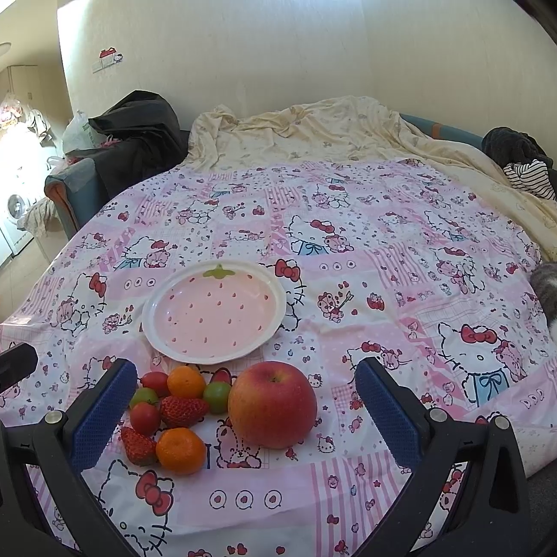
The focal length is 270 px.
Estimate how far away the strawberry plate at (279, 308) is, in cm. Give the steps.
Actual size ≈ 19.8 cm
Edges: (144, 330), (285, 293)
Apparent size = √((285 - 144)² + (330 - 293)²) = 146 px
Distance from the camera = focal length · actual size / apparent size = 270 · 19.8 / 146 = 36.6 cm
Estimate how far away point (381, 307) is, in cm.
32.6
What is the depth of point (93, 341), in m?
0.32
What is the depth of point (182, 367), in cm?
27.2
